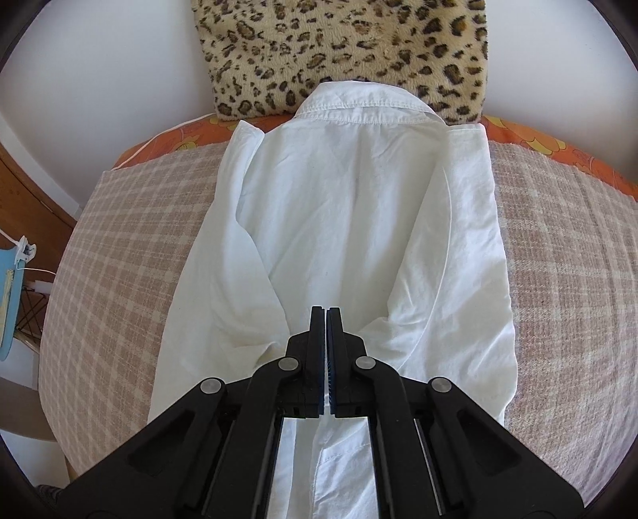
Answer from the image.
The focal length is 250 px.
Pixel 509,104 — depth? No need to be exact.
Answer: Estimated at 24 cm.
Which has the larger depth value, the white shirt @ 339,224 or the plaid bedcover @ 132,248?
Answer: The plaid bedcover sits farther back.
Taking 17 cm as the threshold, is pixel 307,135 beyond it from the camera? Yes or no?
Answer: yes
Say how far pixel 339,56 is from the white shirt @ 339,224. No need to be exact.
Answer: I get 20 cm.
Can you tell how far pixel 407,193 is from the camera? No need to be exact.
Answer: The camera is 17 cm from pixel 407,193.
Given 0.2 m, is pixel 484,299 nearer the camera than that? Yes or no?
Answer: yes
